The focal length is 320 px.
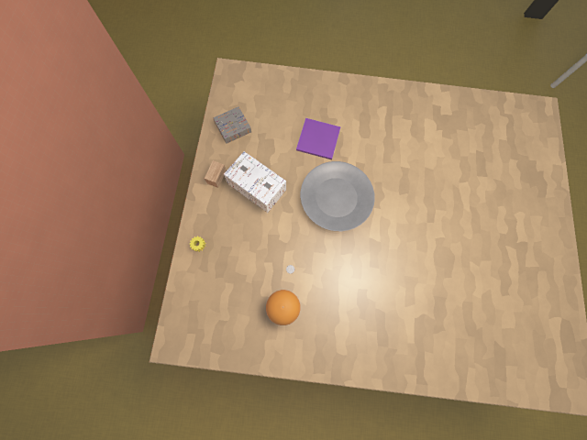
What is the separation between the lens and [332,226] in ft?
2.649

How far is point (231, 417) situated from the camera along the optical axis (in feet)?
4.355

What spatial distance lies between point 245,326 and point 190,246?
234mm

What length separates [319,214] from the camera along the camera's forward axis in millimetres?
822

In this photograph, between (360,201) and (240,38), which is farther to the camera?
(240,38)

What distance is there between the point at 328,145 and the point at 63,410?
4.910 feet

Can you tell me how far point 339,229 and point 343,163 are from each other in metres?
0.182

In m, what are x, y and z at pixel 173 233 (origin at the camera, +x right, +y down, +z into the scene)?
(-0.571, 0.063, 1.535)

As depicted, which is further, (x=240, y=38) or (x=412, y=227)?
(x=240, y=38)

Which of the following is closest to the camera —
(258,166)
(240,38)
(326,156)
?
(258,166)

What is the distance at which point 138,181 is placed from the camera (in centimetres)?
121.6

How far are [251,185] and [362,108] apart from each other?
409 millimetres

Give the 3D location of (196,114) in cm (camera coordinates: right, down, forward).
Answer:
(-51.7, -56.6, 171.7)

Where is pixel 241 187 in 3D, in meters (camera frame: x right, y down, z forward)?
(-0.126, -0.079, 0.781)

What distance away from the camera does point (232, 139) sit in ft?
2.881

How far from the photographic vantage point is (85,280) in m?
0.968

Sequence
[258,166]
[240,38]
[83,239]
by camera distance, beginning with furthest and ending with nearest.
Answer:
[240,38] → [83,239] → [258,166]

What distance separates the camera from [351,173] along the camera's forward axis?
2.800 feet

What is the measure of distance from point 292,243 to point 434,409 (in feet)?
3.602

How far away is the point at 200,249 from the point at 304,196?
0.292 m

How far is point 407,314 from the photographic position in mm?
770

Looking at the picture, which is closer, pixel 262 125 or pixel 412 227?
pixel 412 227

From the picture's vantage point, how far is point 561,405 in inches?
28.52
